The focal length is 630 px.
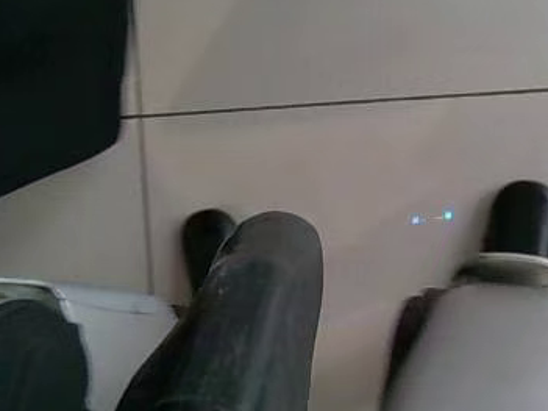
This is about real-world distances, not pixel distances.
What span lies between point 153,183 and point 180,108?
8.2 centimetres

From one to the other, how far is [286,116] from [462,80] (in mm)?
175

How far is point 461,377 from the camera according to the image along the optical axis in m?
0.162

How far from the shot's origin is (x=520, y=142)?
0.561m

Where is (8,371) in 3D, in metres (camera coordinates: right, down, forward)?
(-0.124, 0.078, 0.308)

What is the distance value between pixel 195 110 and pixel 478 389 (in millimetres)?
527

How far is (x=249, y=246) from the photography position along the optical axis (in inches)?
3.31

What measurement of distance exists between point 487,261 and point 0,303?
0.791ft

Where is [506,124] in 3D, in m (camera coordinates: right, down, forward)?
(0.221, -0.077, 0.563)

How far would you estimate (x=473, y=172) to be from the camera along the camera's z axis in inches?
22.52

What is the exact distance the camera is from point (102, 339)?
38.6cm

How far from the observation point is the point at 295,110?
0.605 m

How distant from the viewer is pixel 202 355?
64 mm

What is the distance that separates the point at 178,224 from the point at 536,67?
38.7cm

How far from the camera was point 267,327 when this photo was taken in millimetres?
68

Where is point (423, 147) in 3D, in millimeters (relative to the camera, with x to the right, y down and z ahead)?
(144, -55, 581)

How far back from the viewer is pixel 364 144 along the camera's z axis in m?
0.591
